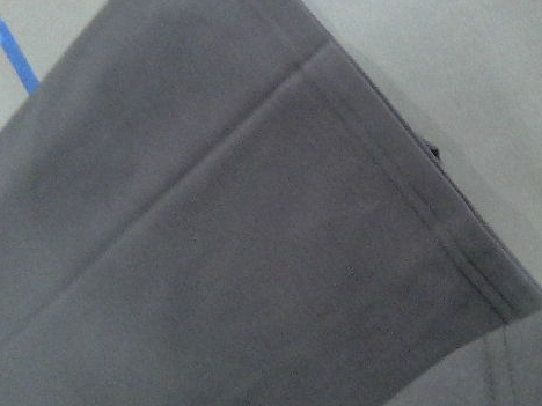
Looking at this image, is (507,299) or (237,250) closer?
(507,299)

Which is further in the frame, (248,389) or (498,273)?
(248,389)

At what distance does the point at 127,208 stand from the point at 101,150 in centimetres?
3.5

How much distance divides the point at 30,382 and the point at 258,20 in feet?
0.777

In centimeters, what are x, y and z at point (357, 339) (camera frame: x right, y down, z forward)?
(4.1, 6.5, 25.1)

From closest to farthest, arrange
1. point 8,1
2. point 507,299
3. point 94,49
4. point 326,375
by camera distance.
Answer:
point 507,299 → point 326,375 → point 94,49 → point 8,1

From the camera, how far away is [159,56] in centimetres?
28.0

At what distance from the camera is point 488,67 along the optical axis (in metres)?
0.245

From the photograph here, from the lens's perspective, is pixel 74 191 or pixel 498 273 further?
pixel 74 191

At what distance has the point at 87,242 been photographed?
0.299 m

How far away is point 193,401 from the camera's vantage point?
10.90 inches

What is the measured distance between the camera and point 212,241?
27.4cm

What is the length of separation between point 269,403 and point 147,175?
0.132 metres

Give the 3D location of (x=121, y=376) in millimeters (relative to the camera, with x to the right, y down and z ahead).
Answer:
(-81, 94, 291)

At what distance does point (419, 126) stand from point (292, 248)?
8.5 centimetres

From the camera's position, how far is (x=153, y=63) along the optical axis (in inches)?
11.07

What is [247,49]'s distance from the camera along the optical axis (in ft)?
0.867

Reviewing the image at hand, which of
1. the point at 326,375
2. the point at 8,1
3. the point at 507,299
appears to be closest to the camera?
the point at 507,299

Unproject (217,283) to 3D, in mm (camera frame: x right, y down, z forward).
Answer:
(-27, 41, 274)

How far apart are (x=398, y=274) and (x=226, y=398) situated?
108mm

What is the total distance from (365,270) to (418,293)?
26mm

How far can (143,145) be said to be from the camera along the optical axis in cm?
28.5

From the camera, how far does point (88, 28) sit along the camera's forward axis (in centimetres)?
29.7
